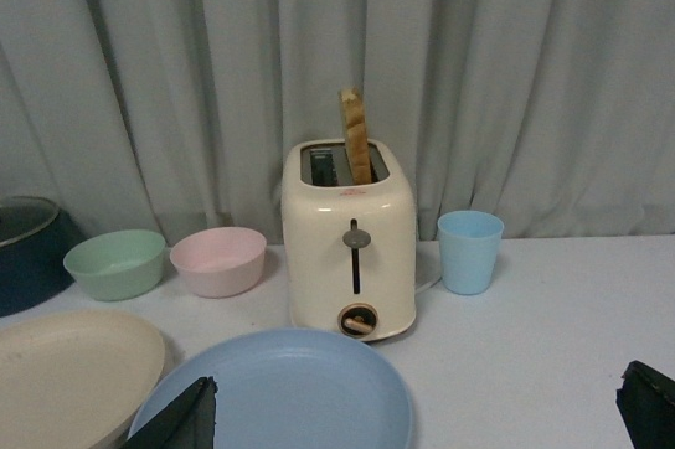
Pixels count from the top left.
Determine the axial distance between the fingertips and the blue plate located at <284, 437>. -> 7.9 inches
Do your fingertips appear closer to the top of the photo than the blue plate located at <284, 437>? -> yes
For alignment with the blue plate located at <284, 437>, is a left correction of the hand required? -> yes
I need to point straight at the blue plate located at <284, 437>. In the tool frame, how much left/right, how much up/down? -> 2.7 inches left, 9.7 inches down
